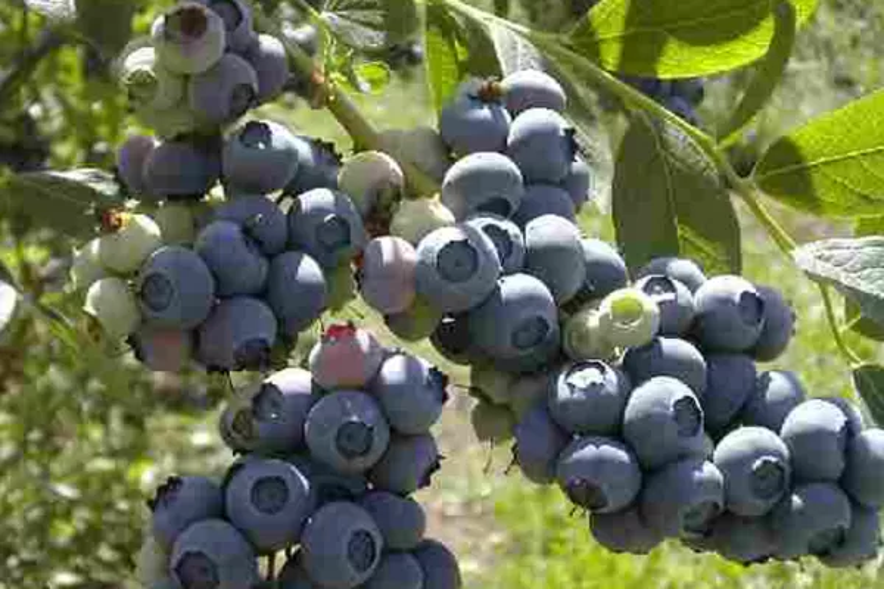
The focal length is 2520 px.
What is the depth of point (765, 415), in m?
0.423
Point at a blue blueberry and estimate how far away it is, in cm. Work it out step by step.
Pixel: (267, 502)
Edge pixels: (246, 461), (290, 545)
Size in pixels = √((290 − 246)² + (545 − 461)²) = 95 px
Physical size ≈ 1.5 cm
Distance = focal length × physical size ÷ size in pixels = 2520 × 1.5 ÷ 95 = 39.8 cm
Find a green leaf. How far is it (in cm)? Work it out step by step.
Pixel: (672, 200)
Edge pixels: (628, 128), (718, 273)
Size in pixels = √((718 − 628)² + (273 − 128)²) = 171 px
Physical size ≈ 3.3 cm
Distance = focal length × physical size ÷ size in pixels = 2520 × 3.3 ÷ 171 = 48.6 cm
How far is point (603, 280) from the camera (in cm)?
43.1
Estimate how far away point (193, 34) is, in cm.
42.6
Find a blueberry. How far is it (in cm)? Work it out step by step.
Pixel: (517, 324)
Edge pixels: (517, 274), (517, 371)
Size in pixels = 371 − 274 = 97 px
Physical size ≈ 1.6 cm
Distance = focal length × physical size ÷ size in pixels = 2520 × 1.6 ÷ 97 = 41.6 cm
